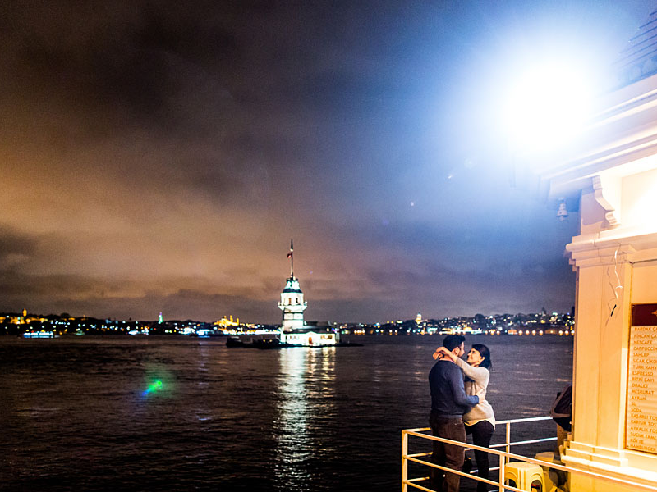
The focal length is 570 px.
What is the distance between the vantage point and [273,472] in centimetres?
2648

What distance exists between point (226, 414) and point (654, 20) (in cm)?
4252

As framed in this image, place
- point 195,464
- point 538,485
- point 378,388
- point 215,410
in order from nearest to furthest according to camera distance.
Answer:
point 538,485
point 195,464
point 215,410
point 378,388

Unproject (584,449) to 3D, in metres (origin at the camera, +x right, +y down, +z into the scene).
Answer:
(2.94, 2.35, 6.55)

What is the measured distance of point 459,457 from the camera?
8.17 meters

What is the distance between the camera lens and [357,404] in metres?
49.3

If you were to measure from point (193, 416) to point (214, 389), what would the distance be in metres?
18.9

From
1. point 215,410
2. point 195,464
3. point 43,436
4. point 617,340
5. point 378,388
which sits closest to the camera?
point 617,340

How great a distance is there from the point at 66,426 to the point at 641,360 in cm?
4061

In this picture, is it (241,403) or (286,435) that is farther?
(241,403)

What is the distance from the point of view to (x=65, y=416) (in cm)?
4344

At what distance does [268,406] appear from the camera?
48.6m

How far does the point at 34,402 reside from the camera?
169 ft

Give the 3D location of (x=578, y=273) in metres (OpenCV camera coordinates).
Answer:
(3.01, 0.33, 6.85)

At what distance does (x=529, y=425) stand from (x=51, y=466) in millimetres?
30941

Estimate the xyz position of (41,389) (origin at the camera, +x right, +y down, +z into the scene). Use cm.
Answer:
(-3161, 1577, 6264)

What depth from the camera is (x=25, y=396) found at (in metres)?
55.9

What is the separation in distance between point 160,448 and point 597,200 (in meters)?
30.6

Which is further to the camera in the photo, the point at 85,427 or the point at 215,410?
the point at 215,410

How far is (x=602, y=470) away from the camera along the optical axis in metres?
6.26

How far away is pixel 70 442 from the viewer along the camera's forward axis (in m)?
33.7

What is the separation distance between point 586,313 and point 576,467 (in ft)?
5.85

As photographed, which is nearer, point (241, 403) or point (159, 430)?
point (159, 430)
